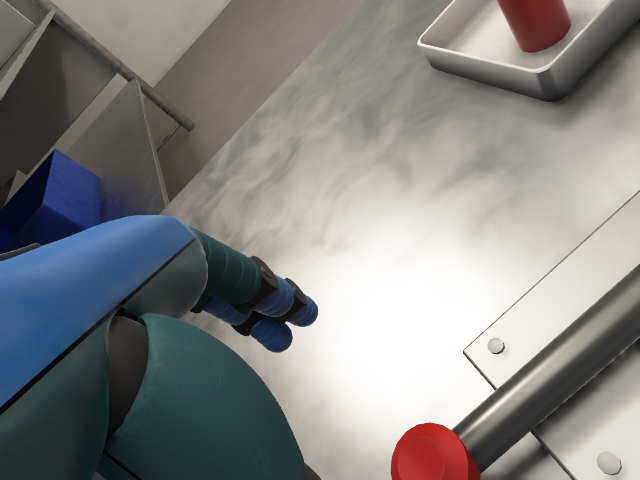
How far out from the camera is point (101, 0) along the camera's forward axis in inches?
160.00

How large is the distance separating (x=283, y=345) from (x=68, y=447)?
0.149 meters

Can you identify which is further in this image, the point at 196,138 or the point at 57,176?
the point at 196,138

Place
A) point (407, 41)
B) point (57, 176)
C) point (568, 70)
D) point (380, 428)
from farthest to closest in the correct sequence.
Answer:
point (57, 176) → point (407, 41) → point (568, 70) → point (380, 428)

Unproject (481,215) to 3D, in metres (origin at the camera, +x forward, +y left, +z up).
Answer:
(0.296, -0.101, 0.015)

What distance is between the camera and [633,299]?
0.610 feet

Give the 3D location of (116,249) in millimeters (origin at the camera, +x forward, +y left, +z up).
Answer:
(96, 41, -2)

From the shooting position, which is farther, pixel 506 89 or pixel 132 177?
pixel 132 177

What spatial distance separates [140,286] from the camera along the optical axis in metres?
0.094

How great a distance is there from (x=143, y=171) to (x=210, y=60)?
2.307 m

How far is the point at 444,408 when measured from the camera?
0.246 m

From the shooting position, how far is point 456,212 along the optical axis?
310 mm

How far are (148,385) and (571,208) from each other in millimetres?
250

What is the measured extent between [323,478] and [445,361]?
9.6cm

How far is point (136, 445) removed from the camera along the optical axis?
0.076 m

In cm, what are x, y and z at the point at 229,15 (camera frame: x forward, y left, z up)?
(418.1, 79.4, 197.0)

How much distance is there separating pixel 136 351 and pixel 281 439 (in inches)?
1.27

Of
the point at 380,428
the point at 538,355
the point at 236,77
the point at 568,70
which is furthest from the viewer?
the point at 236,77

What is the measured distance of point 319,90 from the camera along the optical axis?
525mm

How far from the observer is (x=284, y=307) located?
0.186 meters

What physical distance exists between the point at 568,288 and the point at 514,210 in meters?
0.070

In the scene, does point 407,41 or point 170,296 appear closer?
point 170,296

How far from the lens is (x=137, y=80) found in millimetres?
2864
